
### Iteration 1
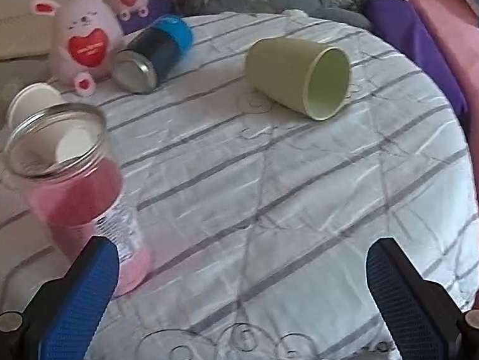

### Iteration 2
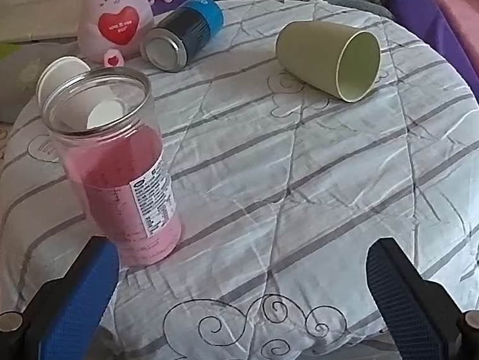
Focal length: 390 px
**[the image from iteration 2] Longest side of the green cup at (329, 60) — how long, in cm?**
12.0 cm

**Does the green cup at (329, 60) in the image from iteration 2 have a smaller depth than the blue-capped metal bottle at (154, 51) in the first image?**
yes

